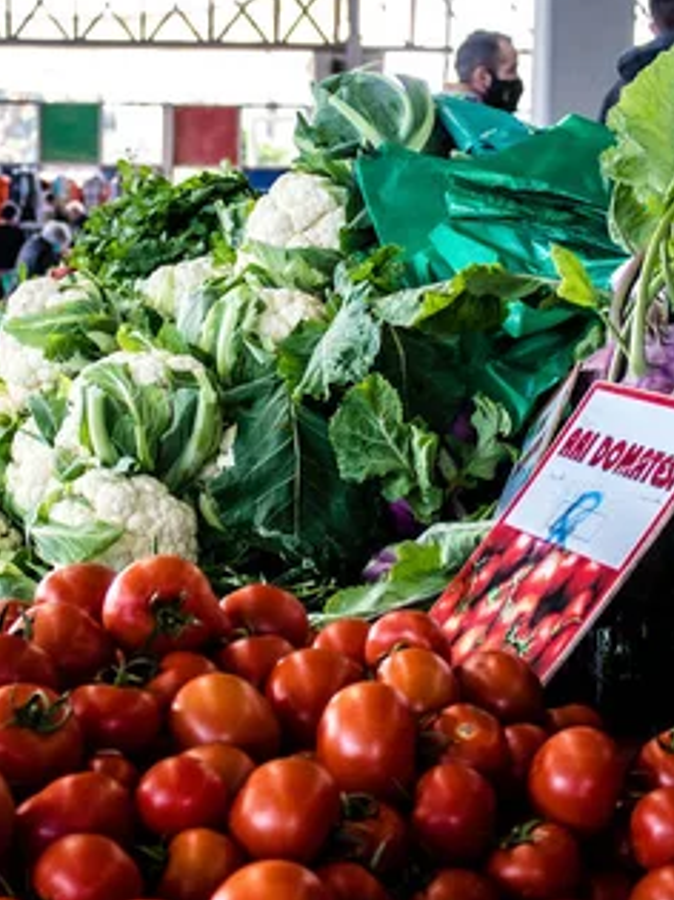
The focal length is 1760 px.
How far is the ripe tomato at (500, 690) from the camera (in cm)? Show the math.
Endpoints: (458, 663), (541, 714)
True size: about 10.3 cm
Size in pixels = sqrt((541 - 458)^2 + (714 - 663)^2) = 97 px
Distance from the camera = focal length * true size / size in pixels = 1760 * 10.3 / 97 = 186.9 cm
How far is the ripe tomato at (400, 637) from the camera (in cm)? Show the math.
Endpoints: (364, 652), (446, 641)
True size: about 9.3 cm
Size in pixels = sqrt((446 - 364)^2 + (652 - 641)^2) = 83 px
Distance from the camera = focal length * true size / size in pixels = 1760 * 9.3 / 83 = 197.2 cm
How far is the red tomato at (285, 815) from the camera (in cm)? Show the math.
Endpoints: (229, 810), (340, 810)
True size: about 9.8 cm
Size in pixels = 340 - 229 = 111 px
Distance from the camera = focal length * true size / size in pixels = 1760 * 9.8 / 111 = 155.4 cm
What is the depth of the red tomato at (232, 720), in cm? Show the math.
Endpoints: (169, 723), (279, 723)
True size: about 10.8 cm
Size in pixels = 279 - 169 = 110 px
Distance from the camera = focal length * true size / size in pixels = 1760 * 10.8 / 110 = 172.8 cm
